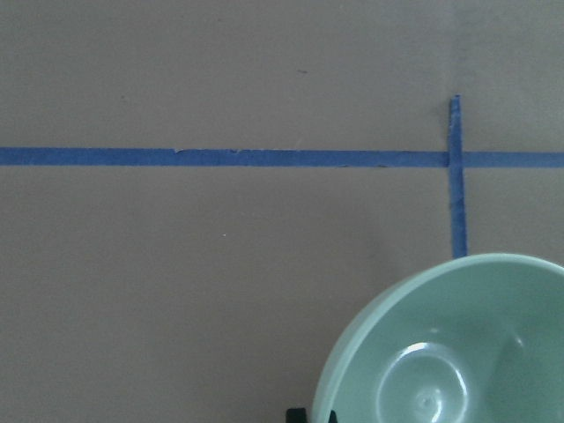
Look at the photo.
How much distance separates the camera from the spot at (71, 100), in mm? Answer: approximately 233 millimeters
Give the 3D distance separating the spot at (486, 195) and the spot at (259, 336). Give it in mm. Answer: approximately 157 millimeters
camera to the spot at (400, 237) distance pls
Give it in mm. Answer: approximately 239 millimeters
